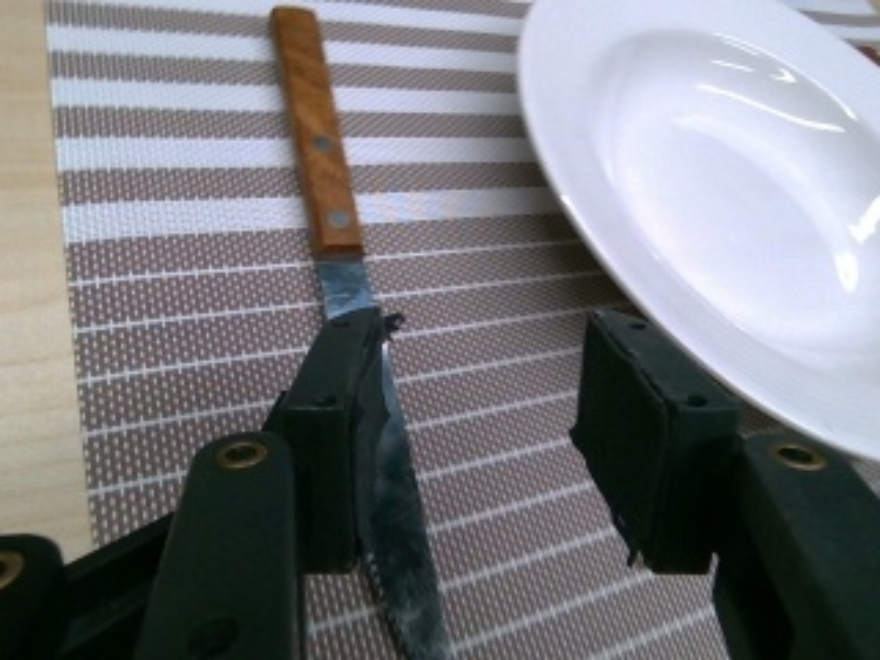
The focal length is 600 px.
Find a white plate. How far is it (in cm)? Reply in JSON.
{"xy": [787, 213], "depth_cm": 23.3}
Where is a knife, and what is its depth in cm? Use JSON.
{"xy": [400, 562], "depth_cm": 13.4}
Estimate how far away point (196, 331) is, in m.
0.146
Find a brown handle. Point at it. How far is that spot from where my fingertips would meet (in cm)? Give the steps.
Where the fingertips would meet: at (485, 369), depth ≈ 11.4 cm
Brown handle: at (334, 226), depth ≈ 16.4 cm
Ahead = object depth - fingertip depth = 16.4 - 11.4 = 5.0 cm
Right of the fingertips ≈ -3.7 cm
Down from the fingertips ≈ -3.6 cm
Total distance = sqrt(ahead^2 + right^2 + down^2) = sqrt(5.0^2 + (-3.7)^2 + (-3.6)^2) = 7.2 cm
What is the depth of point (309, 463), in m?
0.076
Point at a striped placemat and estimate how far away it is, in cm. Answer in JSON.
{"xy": [193, 284], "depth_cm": 15.1}
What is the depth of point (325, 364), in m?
0.085
